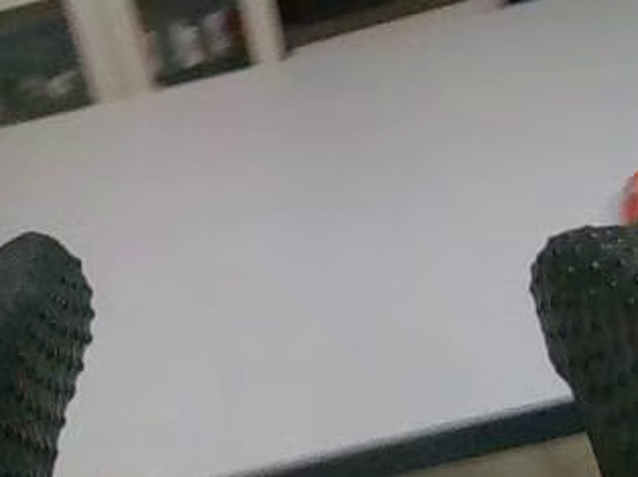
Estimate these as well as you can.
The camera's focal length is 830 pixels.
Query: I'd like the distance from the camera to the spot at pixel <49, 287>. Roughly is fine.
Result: It's roughly 0.09 meters from the lens.
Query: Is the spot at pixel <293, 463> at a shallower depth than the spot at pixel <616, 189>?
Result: yes
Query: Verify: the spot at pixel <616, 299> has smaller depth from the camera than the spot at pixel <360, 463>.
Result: yes
